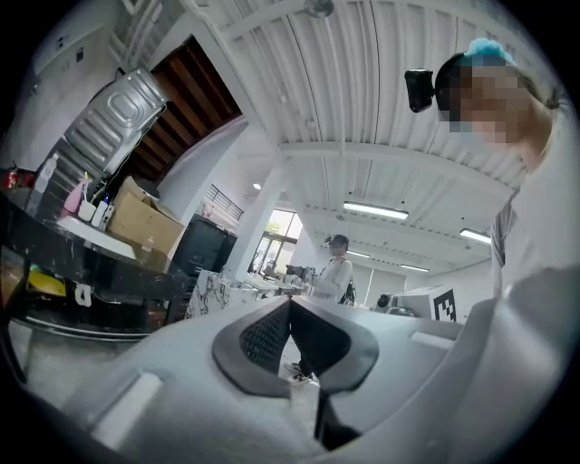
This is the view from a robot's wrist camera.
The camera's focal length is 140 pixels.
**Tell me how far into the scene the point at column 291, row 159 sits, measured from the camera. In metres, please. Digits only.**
2.39

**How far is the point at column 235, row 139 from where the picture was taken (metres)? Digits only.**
1.51

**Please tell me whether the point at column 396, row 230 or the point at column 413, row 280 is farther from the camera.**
point at column 413, row 280

